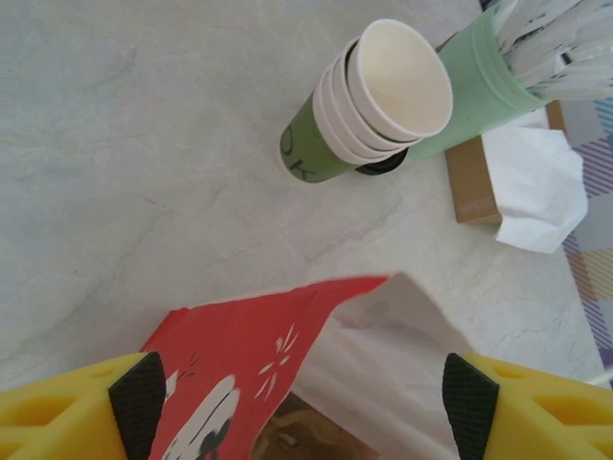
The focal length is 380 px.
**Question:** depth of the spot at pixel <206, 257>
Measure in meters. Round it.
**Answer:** Around 0.33 metres.

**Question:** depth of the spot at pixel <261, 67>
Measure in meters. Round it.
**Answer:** Around 0.39 metres.

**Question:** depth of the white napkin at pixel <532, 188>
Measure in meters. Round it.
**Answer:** Around 0.51 metres.

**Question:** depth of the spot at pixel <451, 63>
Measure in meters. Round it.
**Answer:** Around 0.37 metres.

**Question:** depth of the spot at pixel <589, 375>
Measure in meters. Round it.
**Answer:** Around 0.57 metres.

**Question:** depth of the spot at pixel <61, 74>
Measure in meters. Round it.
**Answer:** Around 0.30 metres.

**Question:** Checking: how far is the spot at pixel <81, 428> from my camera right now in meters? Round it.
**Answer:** Around 0.06 metres.

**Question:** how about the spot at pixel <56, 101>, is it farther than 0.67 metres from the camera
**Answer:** No.

